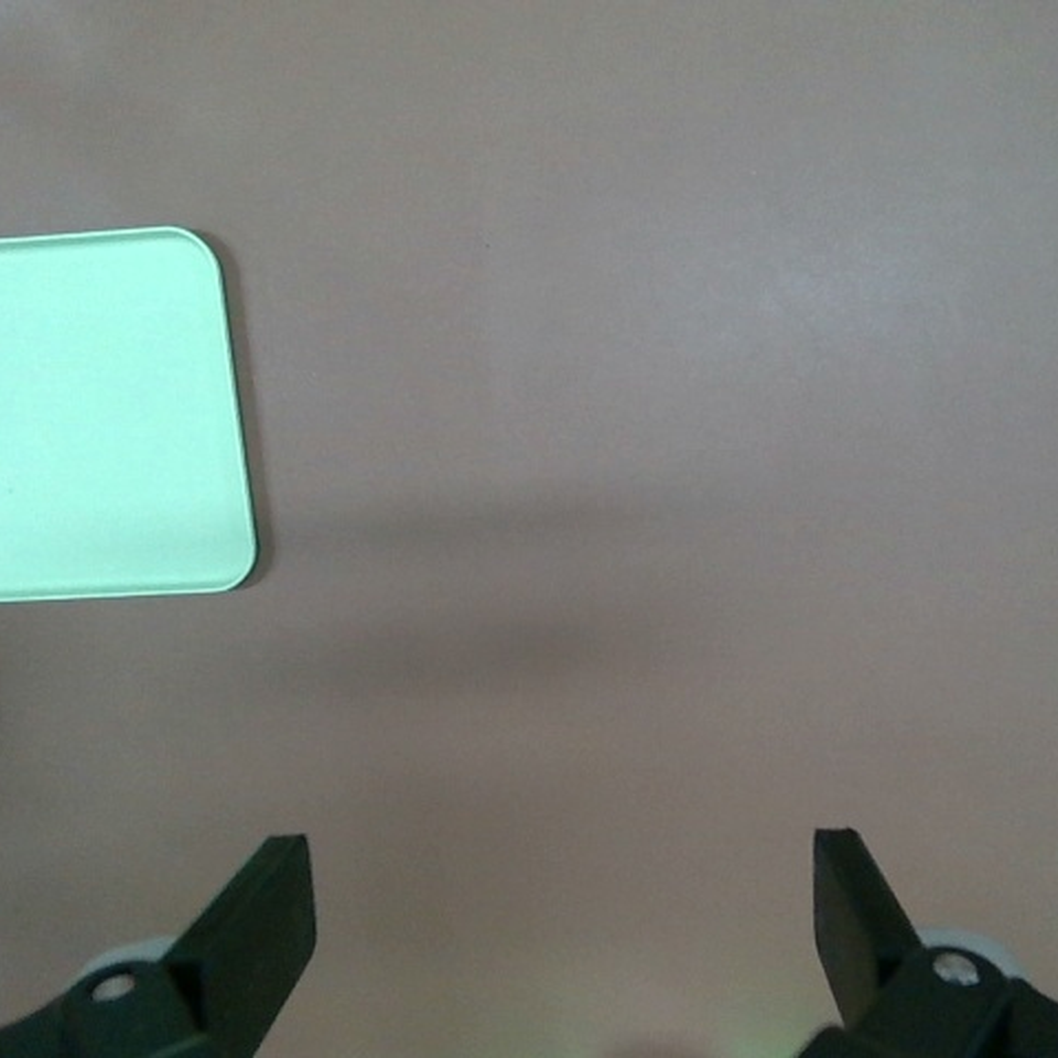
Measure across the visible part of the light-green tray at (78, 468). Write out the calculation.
Actual size ~ 26.8 cm
Opposite edges: (67, 236), (83, 595)
Size in the image = sqrt((83 - 67)**2 + (595 - 236)**2) = 359 px
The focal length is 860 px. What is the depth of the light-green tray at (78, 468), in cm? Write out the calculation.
Depth = focal length * actual size / size in the image = 860 * 26.8 / 359 = 64.2 cm
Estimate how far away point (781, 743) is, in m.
0.650
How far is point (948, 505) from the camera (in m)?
0.610
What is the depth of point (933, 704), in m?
0.637
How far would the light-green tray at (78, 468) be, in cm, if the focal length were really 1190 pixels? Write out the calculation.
Depth = focal length * actual size / size in the image = 1190 * 26.8 / 359 = 88.8 cm
